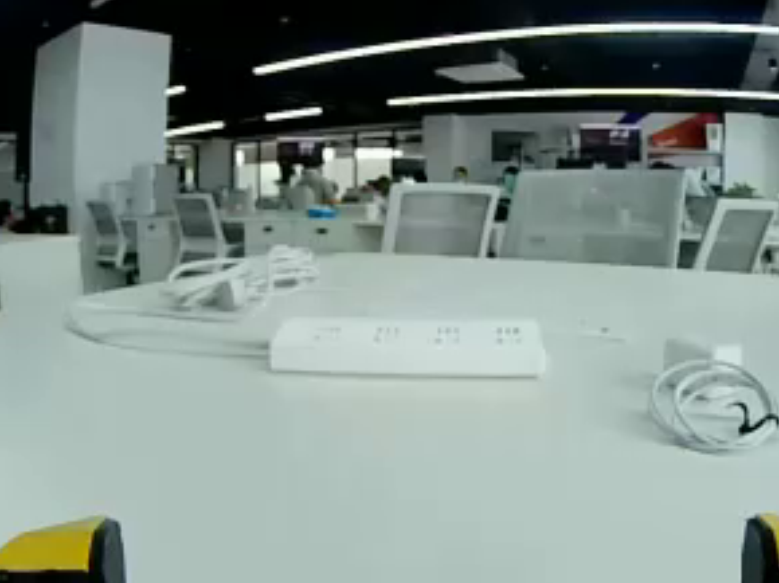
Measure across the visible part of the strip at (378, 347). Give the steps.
Physical size ≈ 20.1 cm
Edge pixels: (269, 347), (543, 347)
Size in pixels = 543 − 269 = 274 px
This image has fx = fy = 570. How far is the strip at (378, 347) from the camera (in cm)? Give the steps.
Distance = focal length × physical size / size in pixels = 570 × 20.1 / 274 = 41.8 cm
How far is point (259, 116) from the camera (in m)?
4.642
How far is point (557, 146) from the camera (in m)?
4.578
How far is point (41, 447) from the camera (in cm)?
25.4
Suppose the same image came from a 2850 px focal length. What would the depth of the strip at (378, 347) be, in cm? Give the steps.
Distance = focal length × physical size / size in pixels = 2850 × 20.1 / 274 = 209.1 cm
